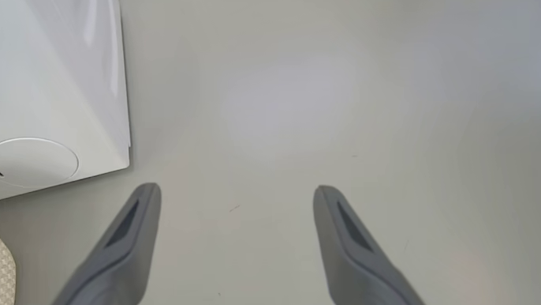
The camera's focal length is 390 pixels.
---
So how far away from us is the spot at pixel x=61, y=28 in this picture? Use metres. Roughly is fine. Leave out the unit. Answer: 0.36
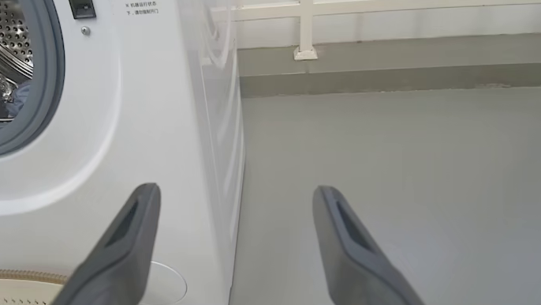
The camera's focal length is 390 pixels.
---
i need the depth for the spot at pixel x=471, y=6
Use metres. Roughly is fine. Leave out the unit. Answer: 1.12
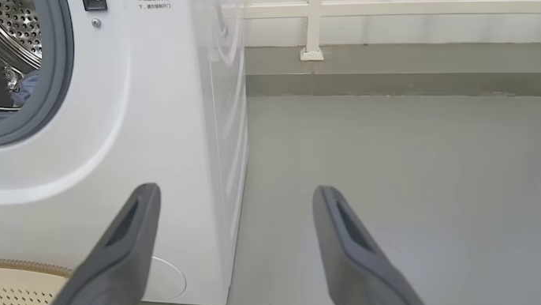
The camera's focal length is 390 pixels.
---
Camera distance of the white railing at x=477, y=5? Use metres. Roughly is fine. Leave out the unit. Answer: 1.10
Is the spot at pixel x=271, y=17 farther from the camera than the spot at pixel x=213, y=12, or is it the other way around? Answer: spot at pixel x=271, y=17
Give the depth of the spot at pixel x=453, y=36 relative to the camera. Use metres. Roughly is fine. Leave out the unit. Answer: 1.25
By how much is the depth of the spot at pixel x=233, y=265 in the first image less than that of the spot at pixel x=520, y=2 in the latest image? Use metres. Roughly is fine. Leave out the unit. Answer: 0.65
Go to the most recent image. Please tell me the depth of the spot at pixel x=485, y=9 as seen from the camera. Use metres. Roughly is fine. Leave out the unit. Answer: 1.11
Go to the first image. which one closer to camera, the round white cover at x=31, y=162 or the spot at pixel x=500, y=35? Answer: round white cover at x=31, y=162
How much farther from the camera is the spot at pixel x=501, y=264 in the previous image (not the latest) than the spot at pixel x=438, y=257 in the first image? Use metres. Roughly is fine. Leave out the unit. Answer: 0.19
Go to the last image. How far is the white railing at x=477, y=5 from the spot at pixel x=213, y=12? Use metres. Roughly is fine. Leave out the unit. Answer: 0.97
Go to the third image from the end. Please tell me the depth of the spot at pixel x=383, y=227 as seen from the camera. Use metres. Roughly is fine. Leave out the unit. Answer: 0.47
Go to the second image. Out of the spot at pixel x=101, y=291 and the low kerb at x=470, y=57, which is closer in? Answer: spot at pixel x=101, y=291
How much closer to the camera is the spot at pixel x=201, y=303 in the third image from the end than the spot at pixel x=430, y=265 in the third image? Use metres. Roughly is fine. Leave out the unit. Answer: 0.22
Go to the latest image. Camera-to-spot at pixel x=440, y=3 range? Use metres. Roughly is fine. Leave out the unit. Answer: 1.09
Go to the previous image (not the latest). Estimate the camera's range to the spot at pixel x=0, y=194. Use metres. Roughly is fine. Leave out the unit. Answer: 0.46
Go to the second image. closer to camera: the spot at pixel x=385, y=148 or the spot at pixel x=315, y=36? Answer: spot at pixel x=385, y=148
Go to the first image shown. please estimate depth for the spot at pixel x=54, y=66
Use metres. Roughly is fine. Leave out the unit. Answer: 0.35
